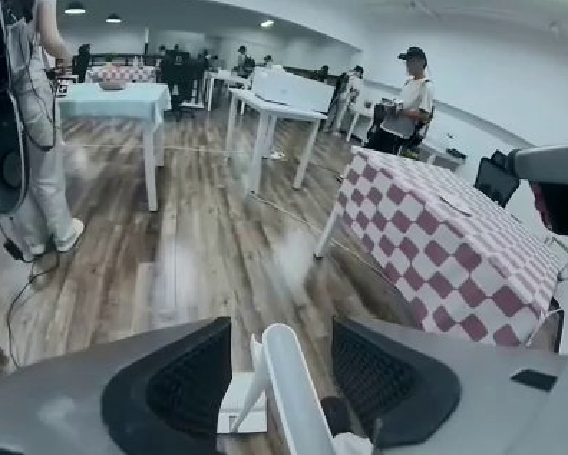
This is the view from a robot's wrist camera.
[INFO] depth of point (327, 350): 0.96 m.
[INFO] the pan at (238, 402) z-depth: 0.69 m.
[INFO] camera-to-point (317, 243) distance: 1.55 m.
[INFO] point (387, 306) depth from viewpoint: 1.24 m.
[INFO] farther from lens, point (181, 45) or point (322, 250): Point (181, 45).
